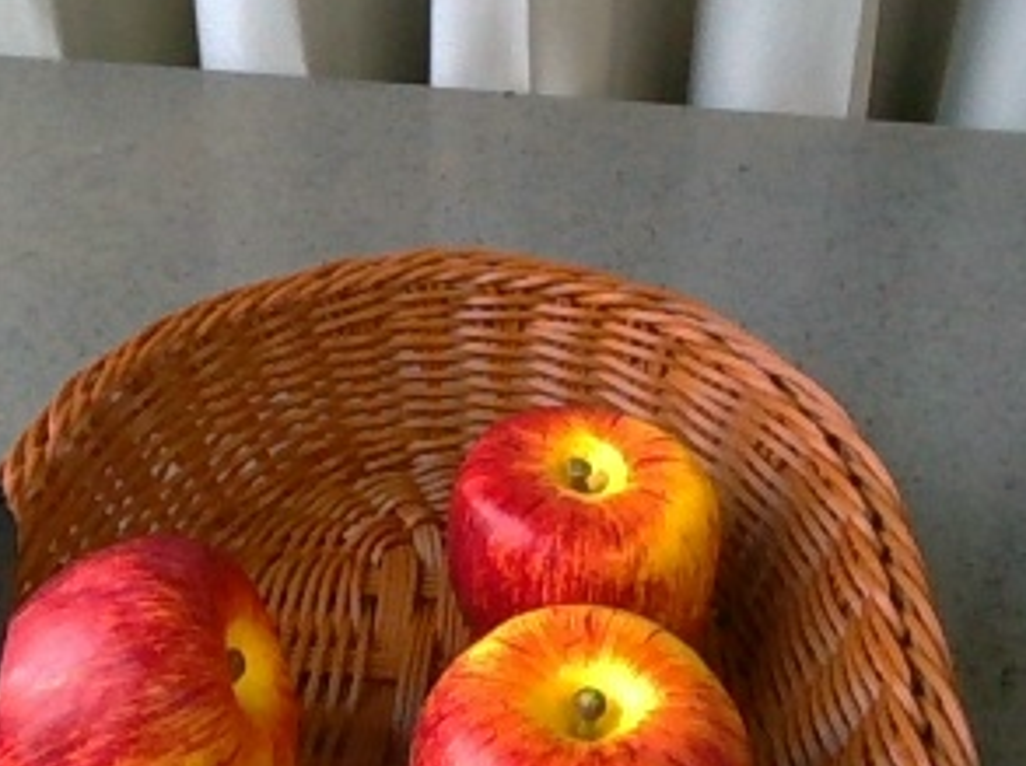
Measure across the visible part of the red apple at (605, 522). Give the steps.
Actual size ≈ 6.6 cm
Endpoints: (449, 515), (719, 528)
Size in the image = sqrt((719 - 449)^2 + (528 - 515)^2) = 270 px
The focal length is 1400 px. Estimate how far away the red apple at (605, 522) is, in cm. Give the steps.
Depth = focal length * actual size / size in the image = 1400 * 6.6 / 270 = 34.2 cm
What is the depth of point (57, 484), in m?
0.369
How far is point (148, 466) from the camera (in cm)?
40.3
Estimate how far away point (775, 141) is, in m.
0.667
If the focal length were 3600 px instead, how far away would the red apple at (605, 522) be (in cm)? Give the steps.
Depth = focal length * actual size / size in the image = 3600 * 6.6 / 270 = 88.0 cm
